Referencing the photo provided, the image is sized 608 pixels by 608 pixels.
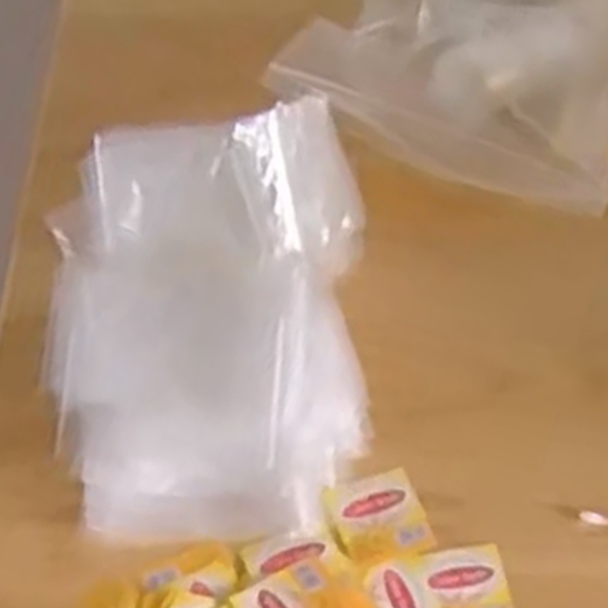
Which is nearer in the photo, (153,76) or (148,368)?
(148,368)

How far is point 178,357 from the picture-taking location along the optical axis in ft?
1.79

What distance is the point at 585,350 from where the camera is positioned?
588mm

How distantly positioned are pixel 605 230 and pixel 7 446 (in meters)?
0.31

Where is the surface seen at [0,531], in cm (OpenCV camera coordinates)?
(-12.9, 9.8, 53.2)

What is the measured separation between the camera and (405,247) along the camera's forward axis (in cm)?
61.6

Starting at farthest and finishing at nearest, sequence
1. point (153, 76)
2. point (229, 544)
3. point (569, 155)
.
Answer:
1. point (153, 76)
2. point (569, 155)
3. point (229, 544)

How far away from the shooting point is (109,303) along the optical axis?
1.808 ft

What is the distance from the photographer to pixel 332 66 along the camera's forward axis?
2.155 ft

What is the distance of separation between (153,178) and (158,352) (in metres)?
0.10

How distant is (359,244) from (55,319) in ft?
0.49

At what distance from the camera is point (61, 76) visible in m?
0.72

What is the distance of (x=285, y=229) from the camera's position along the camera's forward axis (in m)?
0.59

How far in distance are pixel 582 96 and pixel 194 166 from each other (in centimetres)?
21.2

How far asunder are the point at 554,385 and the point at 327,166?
0.489 ft

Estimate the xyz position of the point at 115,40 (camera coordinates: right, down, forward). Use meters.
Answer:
(-0.106, -0.150, 0.738)

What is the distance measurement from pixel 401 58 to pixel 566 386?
0.671 ft

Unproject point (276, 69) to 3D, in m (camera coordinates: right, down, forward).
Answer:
(-0.013, -0.119, 0.652)

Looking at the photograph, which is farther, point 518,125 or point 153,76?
point 153,76

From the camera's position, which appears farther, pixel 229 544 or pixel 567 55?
pixel 567 55

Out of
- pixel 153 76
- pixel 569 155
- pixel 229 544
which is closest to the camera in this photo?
pixel 229 544

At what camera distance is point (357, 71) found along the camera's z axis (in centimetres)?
65.9

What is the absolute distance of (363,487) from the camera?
1.773 ft
